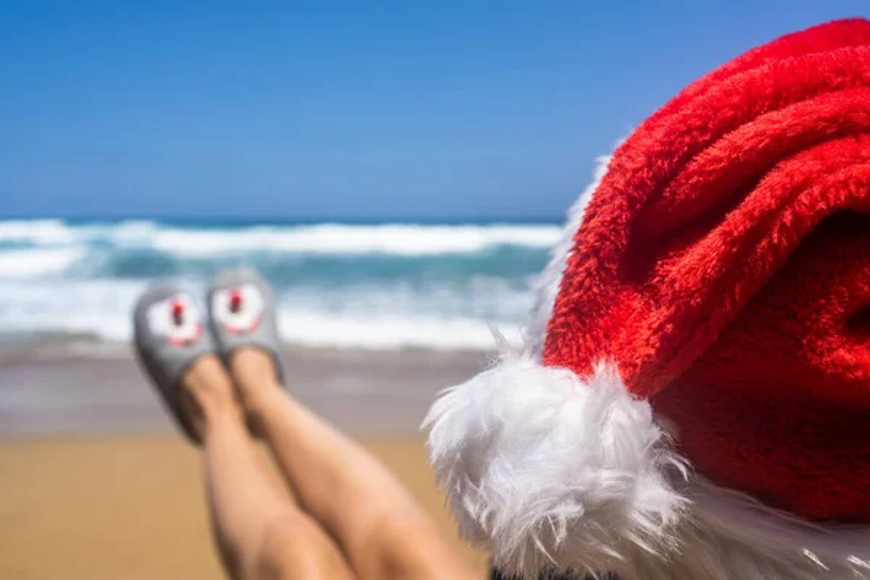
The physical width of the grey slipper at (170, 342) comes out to 0.1 metres.
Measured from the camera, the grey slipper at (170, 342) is 1.5 metres away.
